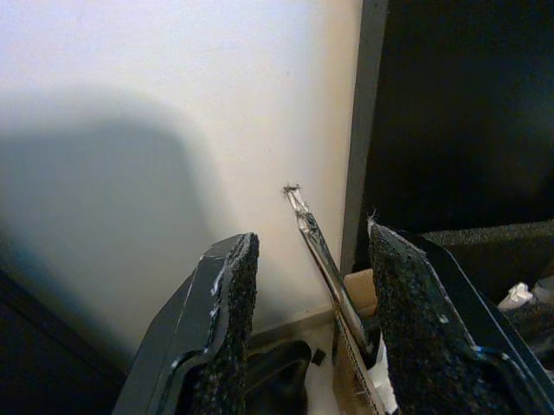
**What's the z-distance of the point at (28, 90) from the camera?**
0.302m

**From the camera, how far is the point at (248, 295)?**
0.094m

**Distance of the point at (366, 44) from the lens?**
0.284m

